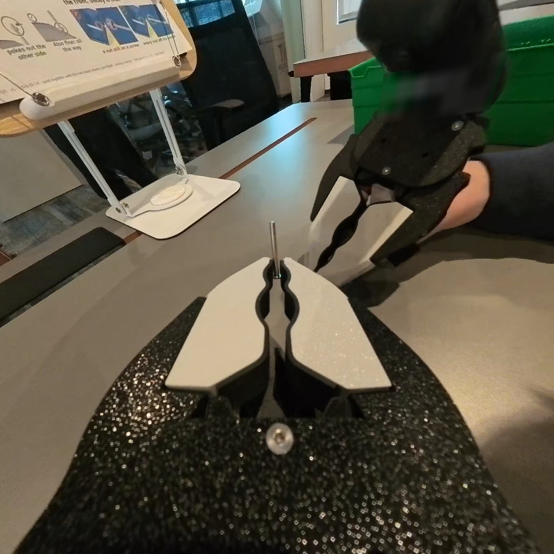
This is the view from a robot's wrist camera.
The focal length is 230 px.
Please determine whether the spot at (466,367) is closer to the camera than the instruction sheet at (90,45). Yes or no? yes
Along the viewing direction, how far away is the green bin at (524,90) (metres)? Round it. 0.27 m
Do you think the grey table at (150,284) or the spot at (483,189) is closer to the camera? the spot at (483,189)
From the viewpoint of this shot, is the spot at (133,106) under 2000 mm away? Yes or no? no
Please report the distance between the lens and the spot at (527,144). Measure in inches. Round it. 12 in
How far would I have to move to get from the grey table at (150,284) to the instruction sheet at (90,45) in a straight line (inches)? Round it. 11 in
